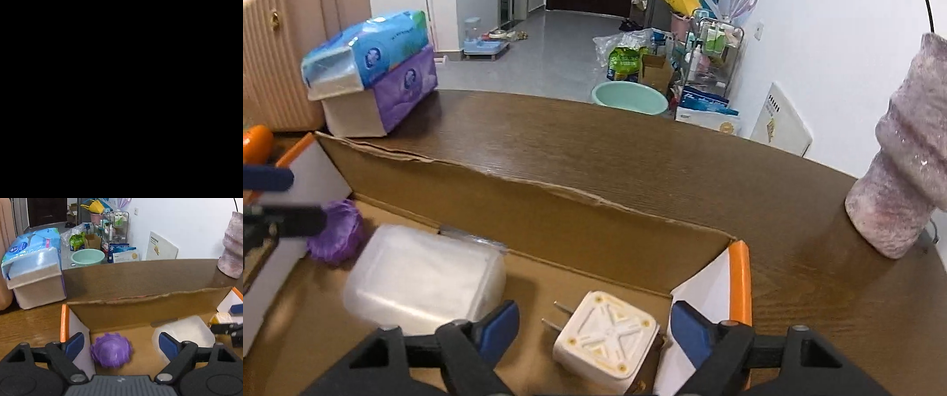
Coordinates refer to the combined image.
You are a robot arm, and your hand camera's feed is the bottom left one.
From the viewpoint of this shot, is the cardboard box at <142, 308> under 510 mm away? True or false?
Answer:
true
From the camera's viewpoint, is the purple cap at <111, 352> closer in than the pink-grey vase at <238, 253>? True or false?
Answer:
true
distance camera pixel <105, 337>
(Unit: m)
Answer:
roughly 0.200 m
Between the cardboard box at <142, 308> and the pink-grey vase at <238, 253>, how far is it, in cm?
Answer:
roughly 42.6 cm
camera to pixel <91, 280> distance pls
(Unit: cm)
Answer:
roughly 34.0 cm
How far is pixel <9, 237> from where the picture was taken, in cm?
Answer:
roughly 21.1 cm
